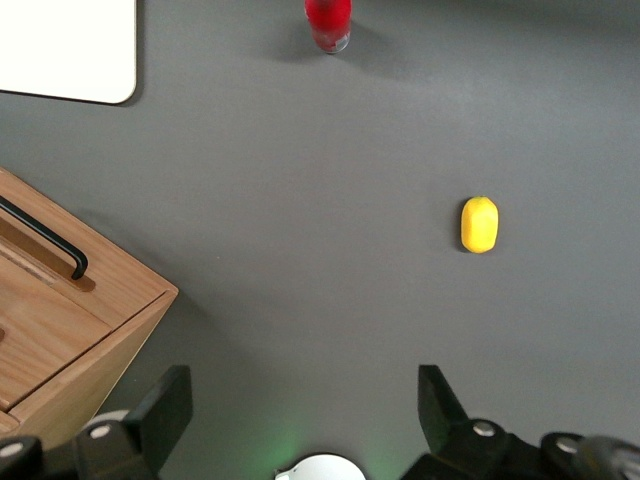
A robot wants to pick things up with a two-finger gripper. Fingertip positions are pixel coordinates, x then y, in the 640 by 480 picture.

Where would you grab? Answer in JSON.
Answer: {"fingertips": [[450, 220], [500, 227]]}

